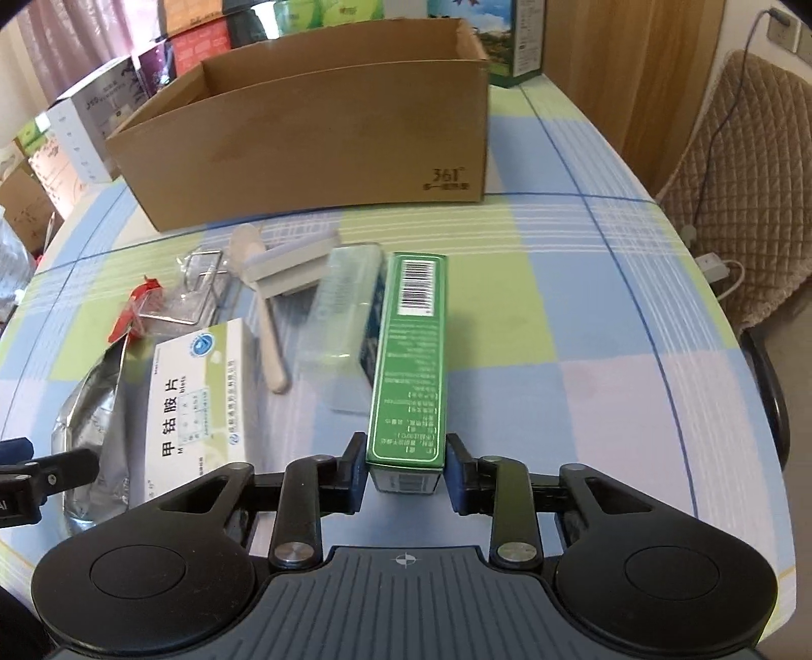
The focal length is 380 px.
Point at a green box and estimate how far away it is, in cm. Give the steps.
Position in the image: (407, 418)
Edge pixels: (375, 371), (445, 374)
Size in pixels = √((445 − 375)² + (374 − 371)²) = 70 px
Real size ≈ 2.5 cm
Depth = focal length × real size ÷ size in pixels = 380 × 2.5 ÷ 70 = 13.6 cm
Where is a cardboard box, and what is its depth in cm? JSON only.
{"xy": [373, 110], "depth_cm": 23.2}
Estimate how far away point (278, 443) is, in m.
0.21
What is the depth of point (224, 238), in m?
0.32
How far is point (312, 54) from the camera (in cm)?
34.0
